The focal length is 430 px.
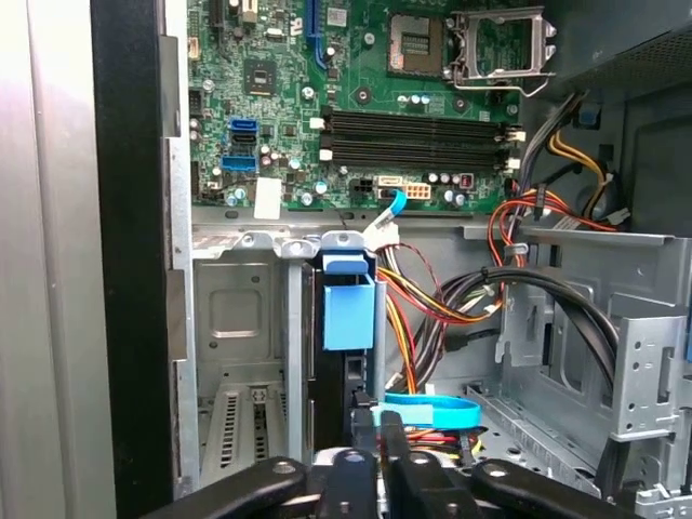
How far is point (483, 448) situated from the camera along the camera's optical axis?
10.73 inches

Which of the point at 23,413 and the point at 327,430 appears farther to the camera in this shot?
the point at 23,413

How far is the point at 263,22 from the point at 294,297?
0.210 m

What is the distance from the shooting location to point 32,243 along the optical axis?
284mm

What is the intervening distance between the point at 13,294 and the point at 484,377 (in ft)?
1.186

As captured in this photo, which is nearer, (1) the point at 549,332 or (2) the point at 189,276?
(2) the point at 189,276

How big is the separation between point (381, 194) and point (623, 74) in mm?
179

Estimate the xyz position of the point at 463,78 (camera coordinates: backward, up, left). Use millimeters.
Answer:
(-308, 136, -85)

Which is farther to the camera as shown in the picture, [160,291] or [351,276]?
[351,276]

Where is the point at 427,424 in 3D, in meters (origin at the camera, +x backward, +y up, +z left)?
(-0.173, -0.065, -0.033)

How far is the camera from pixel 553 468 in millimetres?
246

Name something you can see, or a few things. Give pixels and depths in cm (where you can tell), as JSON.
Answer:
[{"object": "grey drive cage", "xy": [642, 378], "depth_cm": 20.1}, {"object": "pale blue flat cable", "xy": [427, 412]}]

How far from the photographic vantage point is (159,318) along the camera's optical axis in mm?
141

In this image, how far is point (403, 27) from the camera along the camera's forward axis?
30.1 centimetres

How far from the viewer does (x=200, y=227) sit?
0.295 metres

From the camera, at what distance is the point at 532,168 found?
1.075 feet

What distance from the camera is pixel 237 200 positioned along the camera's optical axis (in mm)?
287

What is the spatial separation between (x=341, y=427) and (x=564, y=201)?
285 millimetres
